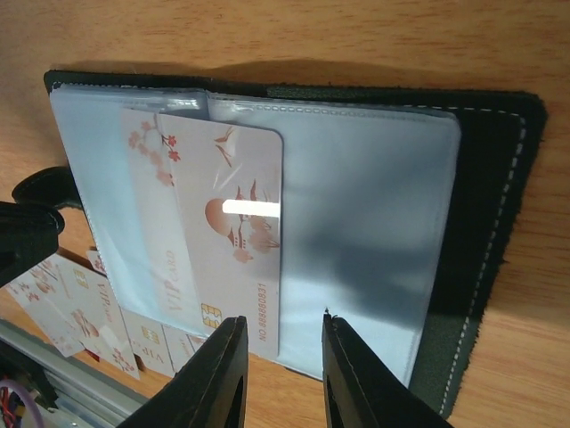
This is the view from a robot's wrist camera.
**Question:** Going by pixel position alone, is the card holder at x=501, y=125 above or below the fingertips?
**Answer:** Above.

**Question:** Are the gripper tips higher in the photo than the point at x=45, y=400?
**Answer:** Yes.

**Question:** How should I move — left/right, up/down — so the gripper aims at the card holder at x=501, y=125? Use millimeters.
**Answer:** 43 mm right; 57 mm up.

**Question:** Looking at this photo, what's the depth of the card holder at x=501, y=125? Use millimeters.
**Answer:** Approx. 68 mm.

